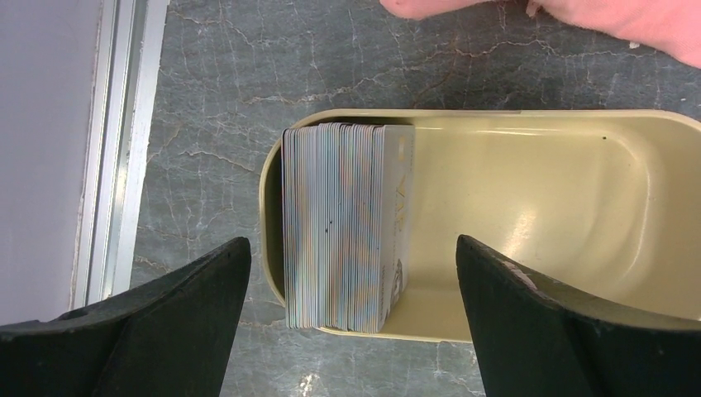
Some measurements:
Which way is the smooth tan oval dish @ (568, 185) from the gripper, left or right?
Right, I think.

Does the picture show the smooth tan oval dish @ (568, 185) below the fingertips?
No.

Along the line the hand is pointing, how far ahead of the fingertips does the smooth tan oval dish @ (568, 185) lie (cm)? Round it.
The smooth tan oval dish @ (568, 185) is 4cm ahead.

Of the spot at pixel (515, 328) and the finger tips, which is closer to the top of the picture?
The finger tips are closer to the top edge than the spot at pixel (515, 328).

